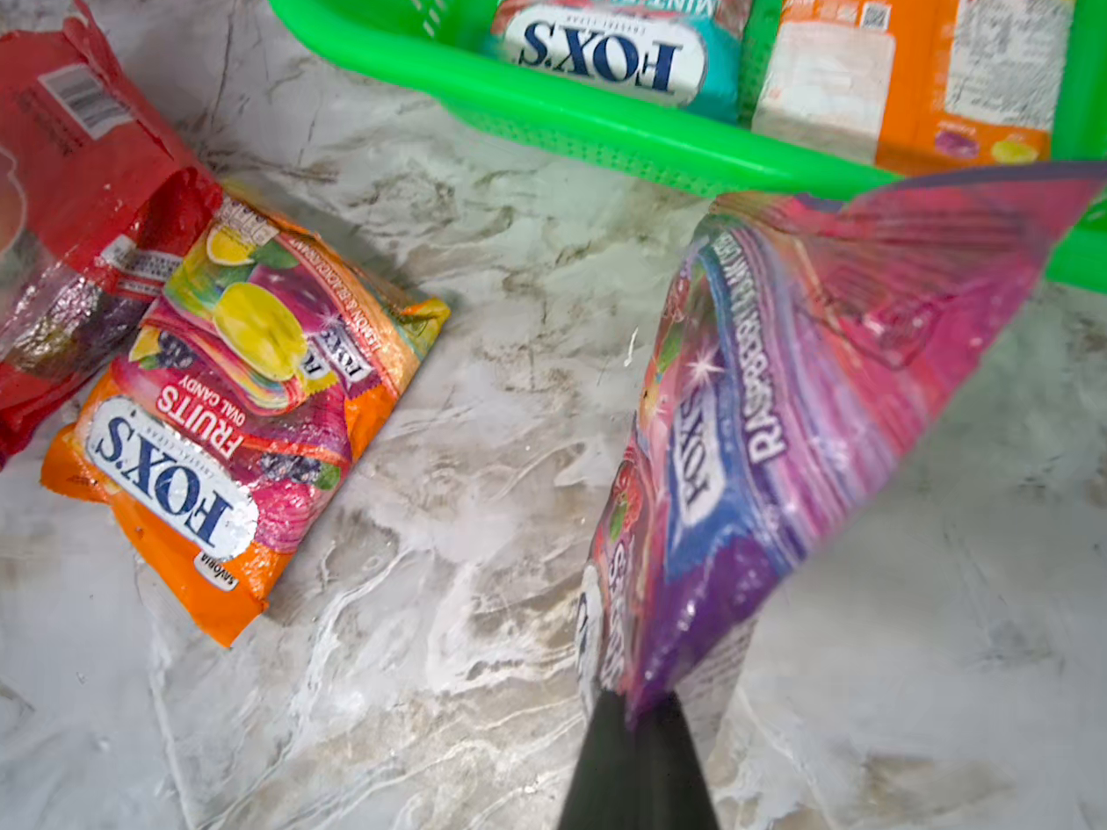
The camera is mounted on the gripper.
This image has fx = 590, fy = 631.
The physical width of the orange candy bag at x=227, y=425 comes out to 4.6 inches.
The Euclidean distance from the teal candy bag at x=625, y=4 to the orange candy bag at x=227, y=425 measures 10.0 inches.
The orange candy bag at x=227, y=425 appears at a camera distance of 10.5 inches.
